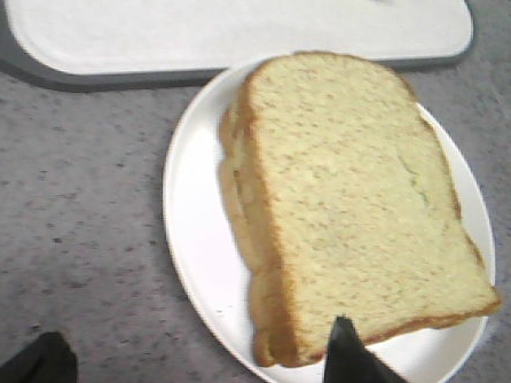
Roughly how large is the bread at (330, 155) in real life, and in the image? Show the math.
True size ≈ 14.1 cm
Edge pixels: (303, 52), (380, 339)
Size in the image = sqrt((380 - 303)^2 + (339 - 52)^2) = 297 px
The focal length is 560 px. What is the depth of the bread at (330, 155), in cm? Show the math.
Distance = focal length * true size / size in the image = 560 * 14.1 / 297 = 26.6 cm
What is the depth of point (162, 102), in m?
0.280
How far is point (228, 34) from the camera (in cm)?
30.3
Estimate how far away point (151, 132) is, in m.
0.272
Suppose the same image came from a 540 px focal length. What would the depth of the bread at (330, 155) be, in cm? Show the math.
Distance = focal length * true size / size in the image = 540 * 14.1 / 297 = 25.6 cm
